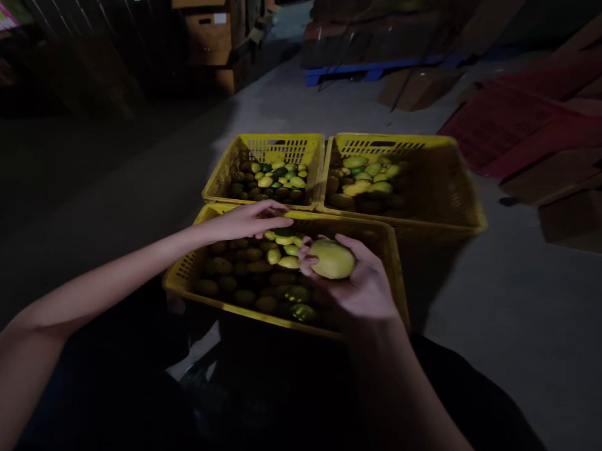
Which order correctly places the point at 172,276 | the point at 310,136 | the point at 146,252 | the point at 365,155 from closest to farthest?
the point at 146,252
the point at 172,276
the point at 310,136
the point at 365,155

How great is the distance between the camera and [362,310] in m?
0.234

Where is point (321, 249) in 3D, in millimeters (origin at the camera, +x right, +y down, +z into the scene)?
(23, 40, 280)

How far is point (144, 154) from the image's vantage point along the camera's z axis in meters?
1.197

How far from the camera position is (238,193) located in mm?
864

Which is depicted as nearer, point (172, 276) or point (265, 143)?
point (172, 276)

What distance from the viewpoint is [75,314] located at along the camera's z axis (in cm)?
12.6

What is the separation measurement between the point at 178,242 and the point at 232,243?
46.9cm

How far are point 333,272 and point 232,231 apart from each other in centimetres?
13.3

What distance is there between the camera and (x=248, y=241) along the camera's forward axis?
65.2 centimetres

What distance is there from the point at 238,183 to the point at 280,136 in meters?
0.299

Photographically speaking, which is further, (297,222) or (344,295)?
(297,222)

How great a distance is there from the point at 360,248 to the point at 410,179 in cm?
77.8

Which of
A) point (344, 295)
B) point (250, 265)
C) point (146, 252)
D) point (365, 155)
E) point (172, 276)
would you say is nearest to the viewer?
point (146, 252)

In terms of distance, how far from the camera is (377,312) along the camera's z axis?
23.6 cm

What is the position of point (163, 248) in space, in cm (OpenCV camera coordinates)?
(-14.3, 3.6, 18.4)

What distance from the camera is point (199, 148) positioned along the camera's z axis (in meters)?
1.330

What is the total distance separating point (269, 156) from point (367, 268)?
857mm

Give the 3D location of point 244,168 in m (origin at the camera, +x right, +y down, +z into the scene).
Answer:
(-0.249, -0.360, 0.922)

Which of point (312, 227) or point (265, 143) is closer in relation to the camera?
point (312, 227)

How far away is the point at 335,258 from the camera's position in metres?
0.269

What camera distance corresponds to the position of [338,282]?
270mm

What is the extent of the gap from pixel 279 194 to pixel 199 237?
2.364ft
